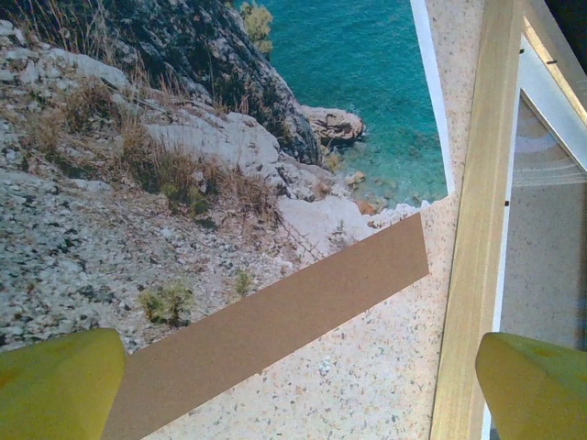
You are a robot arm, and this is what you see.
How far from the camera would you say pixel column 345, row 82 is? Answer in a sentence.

The depth is 0.199 meters.

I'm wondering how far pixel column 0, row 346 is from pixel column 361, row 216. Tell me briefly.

Around 0.165 meters.

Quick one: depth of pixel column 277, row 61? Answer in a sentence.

I'd say 0.171 meters.

